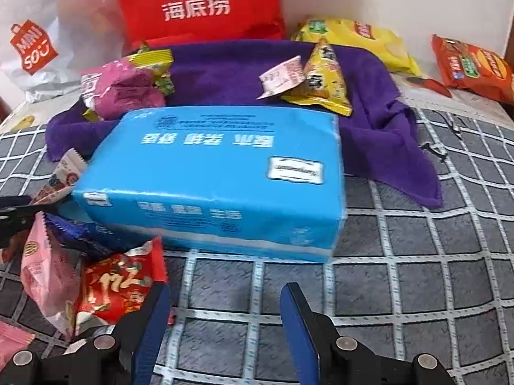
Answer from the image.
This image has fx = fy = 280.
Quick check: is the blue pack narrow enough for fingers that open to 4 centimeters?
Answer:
no
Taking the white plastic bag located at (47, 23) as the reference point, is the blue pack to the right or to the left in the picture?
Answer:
right
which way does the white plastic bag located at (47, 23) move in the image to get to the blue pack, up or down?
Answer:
down
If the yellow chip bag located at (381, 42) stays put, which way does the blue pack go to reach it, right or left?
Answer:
right
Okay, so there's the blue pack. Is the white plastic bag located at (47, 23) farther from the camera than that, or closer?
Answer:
farther
